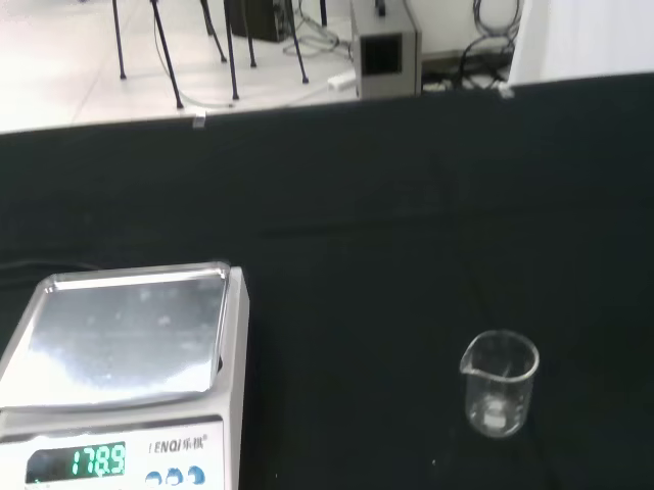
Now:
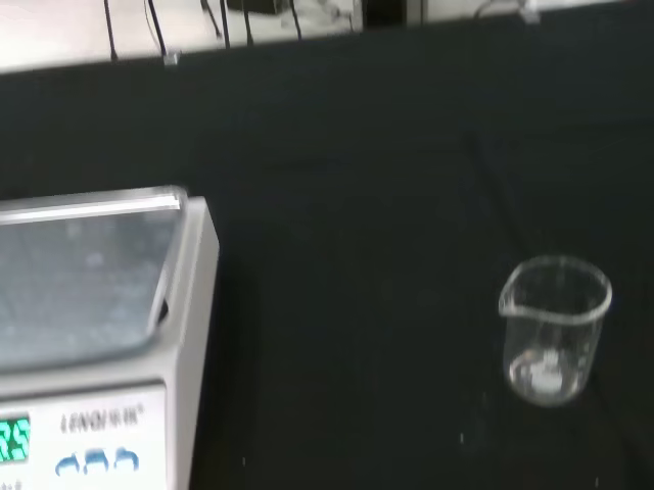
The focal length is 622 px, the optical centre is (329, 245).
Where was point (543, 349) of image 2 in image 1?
[492, 398]
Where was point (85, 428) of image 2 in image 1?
[165, 451]
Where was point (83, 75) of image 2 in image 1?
[123, 136]
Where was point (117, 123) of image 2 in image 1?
[157, 185]
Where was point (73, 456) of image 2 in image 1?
[156, 472]
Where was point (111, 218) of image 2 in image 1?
[172, 285]
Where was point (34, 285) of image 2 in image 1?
[119, 340]
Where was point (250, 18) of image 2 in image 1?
[254, 47]
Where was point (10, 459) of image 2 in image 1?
[110, 473]
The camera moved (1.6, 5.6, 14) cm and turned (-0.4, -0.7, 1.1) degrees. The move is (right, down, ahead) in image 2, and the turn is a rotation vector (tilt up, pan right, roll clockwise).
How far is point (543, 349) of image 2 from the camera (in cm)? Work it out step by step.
In image 1: (492, 398)
Lens distortion: small
Without the rotation = (492, 398) rotated by (0.4, 0.7, -1.1) degrees = (503, 391)
Shift in y = 391 - 349 = 42 px
Pixels from centre = 391 - 245 = 146 px
Depth = (focal length × move down - pixels from centre × move ahead) / shift = (622 × 5.6 - 146 × 14) / 42 = (3483.2 - 2044) / 42 = 1439.2 / 42 = 34.3 cm
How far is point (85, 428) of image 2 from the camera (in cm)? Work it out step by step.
In image 1: (165, 451)
Lens distortion: small
Without the rotation = (165, 451) rotated by (0.4, 0.7, -1.1) degrees = (177, 449)
Shift in x = 177 - 85 = 92 px
Pixels from centre = 177 - 329 = -152 px
Depth = (focal length × move right - pixels from centre × move ahead) / shift = (622 × 1.6 - (-152) × 14) / 92 = (995.2 - (-2128)) / 92 = 3123.2 / 92 = 33.9 cm
